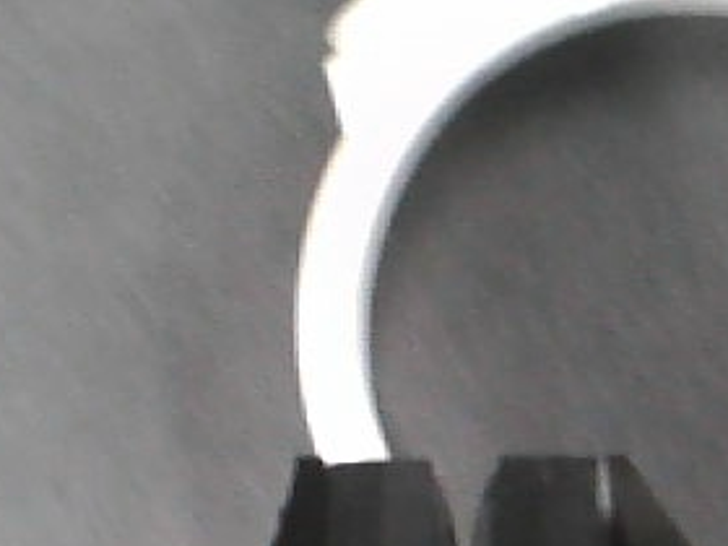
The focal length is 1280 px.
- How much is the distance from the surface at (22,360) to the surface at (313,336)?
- 6.3 cm
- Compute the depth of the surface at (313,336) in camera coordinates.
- Roughly 20.0 cm from the viewpoint.
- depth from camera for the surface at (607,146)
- The camera is 21.2 cm from the surface at (607,146).
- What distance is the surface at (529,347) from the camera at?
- Roughly 21.7 cm.
